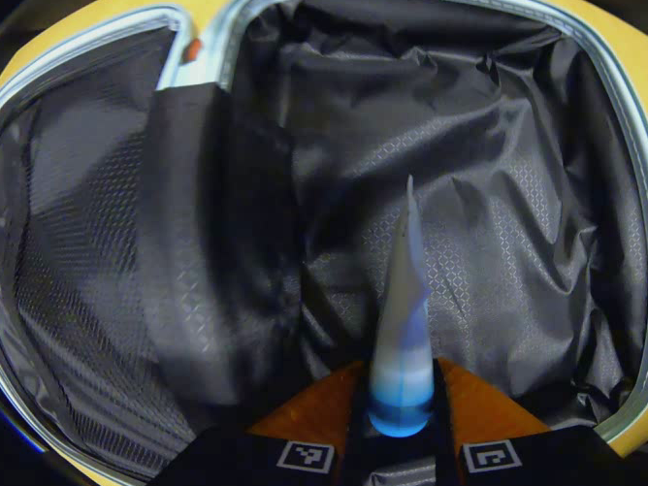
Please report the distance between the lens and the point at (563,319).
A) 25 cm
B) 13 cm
B)
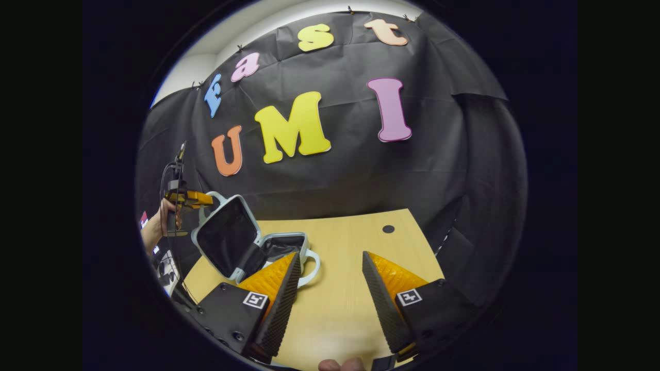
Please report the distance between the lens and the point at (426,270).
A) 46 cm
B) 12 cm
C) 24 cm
A)
